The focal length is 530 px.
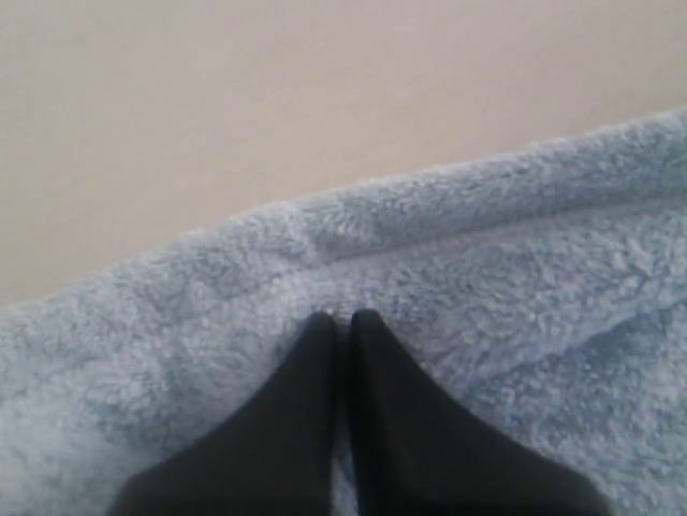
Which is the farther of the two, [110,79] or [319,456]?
[110,79]

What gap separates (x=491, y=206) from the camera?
126 millimetres

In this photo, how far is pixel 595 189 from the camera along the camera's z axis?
0.411 feet

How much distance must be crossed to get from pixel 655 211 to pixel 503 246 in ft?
0.120

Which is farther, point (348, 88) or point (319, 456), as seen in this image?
point (348, 88)

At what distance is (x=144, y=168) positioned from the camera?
136mm

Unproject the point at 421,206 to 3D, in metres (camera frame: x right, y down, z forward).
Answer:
(0.019, -0.007, 0.126)

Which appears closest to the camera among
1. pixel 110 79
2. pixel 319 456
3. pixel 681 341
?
pixel 319 456

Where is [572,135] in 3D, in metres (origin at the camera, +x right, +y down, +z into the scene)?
(0.057, -0.024, 0.132)

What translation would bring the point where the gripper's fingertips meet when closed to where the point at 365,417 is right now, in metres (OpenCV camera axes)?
(0.002, -0.002, -0.032)

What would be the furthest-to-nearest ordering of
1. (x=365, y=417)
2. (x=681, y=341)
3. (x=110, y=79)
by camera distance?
(x=110, y=79) > (x=681, y=341) > (x=365, y=417)

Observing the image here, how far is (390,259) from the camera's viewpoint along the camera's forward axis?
0.416 ft

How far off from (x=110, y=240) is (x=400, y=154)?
7.6 cm

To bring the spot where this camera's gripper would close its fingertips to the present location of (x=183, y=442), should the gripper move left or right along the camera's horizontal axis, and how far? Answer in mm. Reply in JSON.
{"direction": "left", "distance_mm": 38}

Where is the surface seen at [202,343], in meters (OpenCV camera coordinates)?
(-0.032, 0.025, 0.123)

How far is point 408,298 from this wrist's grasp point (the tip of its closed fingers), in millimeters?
22

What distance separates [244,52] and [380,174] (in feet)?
0.159

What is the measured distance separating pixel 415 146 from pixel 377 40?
3.0 centimetres

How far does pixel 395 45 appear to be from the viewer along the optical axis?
0.452ft

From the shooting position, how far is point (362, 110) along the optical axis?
0.446ft

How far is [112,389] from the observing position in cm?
12.2

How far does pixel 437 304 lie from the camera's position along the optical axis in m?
0.121

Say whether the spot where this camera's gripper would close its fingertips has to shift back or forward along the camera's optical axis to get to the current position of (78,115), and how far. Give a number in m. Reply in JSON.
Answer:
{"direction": "forward", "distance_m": 0.019}

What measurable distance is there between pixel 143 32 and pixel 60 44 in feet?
0.072

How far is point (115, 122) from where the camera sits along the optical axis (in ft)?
0.452

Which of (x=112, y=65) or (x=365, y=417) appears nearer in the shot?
(x=365, y=417)

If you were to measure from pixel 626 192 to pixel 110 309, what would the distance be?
4.93 inches
